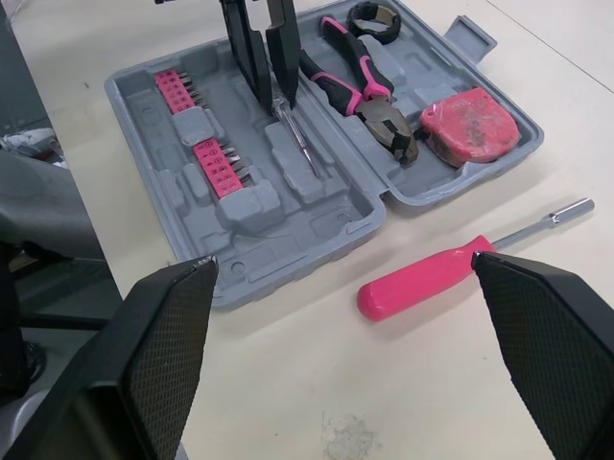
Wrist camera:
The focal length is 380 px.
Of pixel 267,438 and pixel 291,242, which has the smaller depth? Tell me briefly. The closer one is pixel 267,438.
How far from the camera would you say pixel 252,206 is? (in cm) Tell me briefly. Maybe 22.1cm.
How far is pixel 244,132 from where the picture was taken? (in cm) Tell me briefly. About 25.7cm.
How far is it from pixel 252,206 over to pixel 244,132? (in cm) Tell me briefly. About 6.5cm, straight-line.
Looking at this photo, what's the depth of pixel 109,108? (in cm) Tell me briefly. About 28.0cm from the camera.
